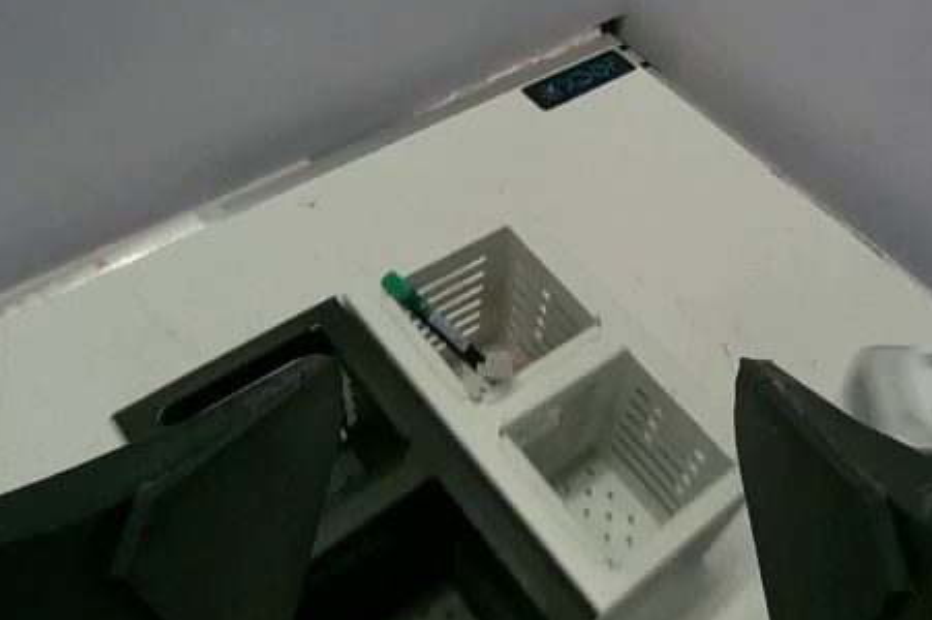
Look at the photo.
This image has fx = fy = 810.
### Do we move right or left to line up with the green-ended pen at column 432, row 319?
Left

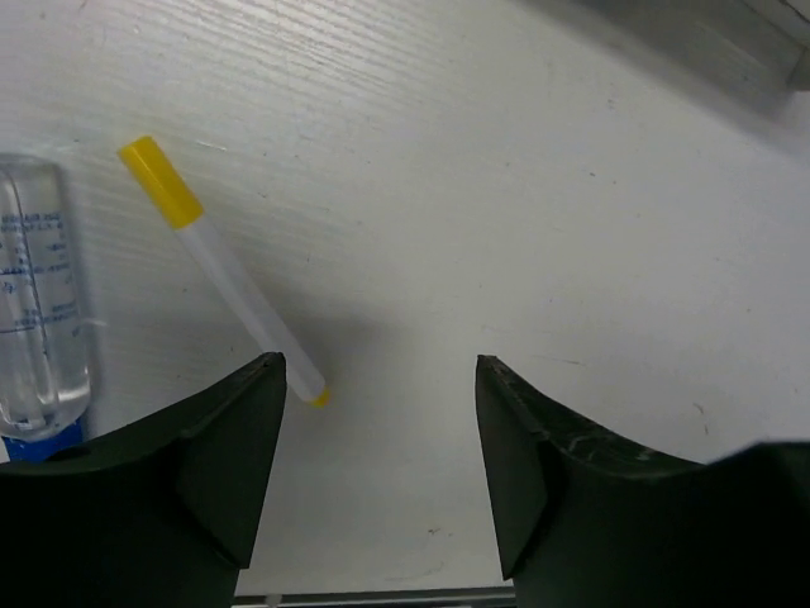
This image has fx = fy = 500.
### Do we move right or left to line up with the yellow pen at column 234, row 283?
Left

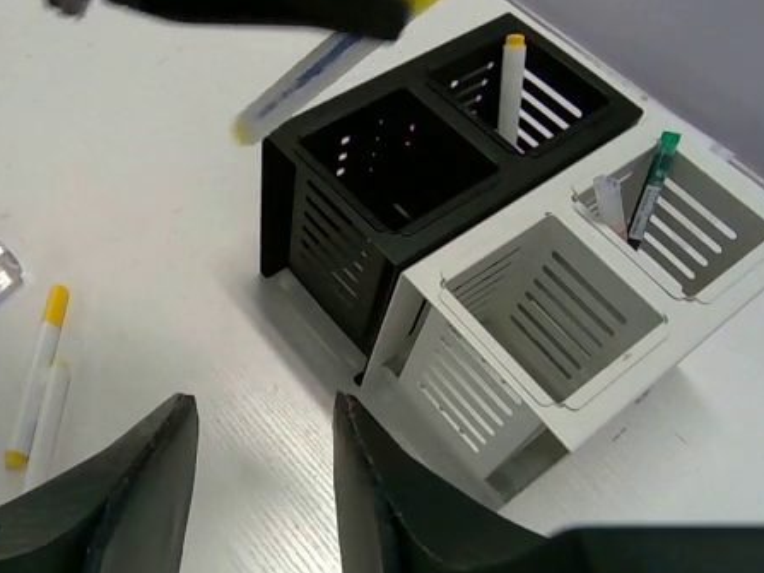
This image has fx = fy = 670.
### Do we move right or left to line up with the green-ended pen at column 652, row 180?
Right

